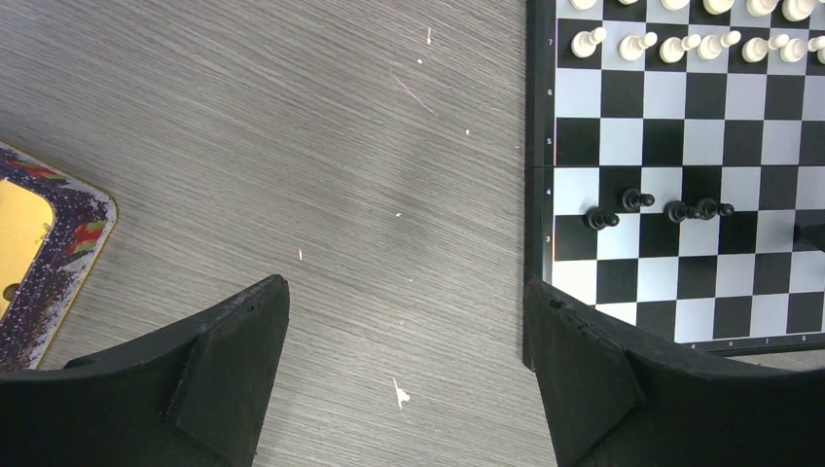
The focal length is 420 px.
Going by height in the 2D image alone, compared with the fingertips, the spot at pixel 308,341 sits lower.
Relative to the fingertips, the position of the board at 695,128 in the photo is higher.
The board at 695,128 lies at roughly 290 millimeters from the camera.
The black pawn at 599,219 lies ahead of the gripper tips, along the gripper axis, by 106 millimeters.
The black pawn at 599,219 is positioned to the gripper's right.
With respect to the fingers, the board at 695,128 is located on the right.
